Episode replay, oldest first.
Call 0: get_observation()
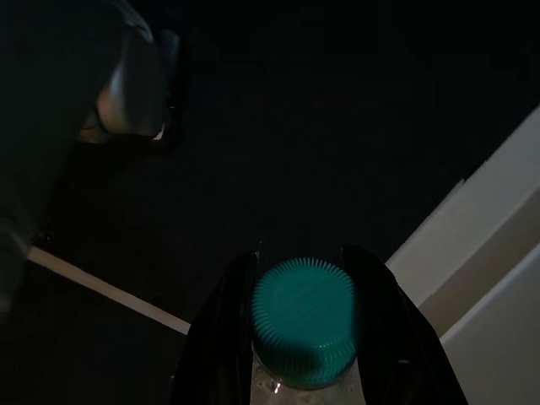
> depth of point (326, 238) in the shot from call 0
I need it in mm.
610
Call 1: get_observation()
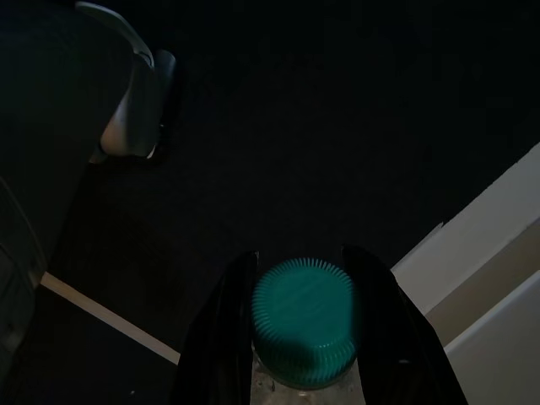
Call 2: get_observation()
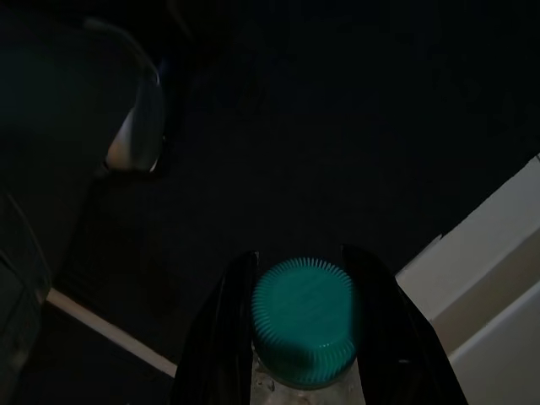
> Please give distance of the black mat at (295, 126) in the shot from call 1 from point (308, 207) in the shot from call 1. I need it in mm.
138
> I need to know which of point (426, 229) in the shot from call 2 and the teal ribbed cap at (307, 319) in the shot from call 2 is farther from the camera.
point (426, 229) in the shot from call 2
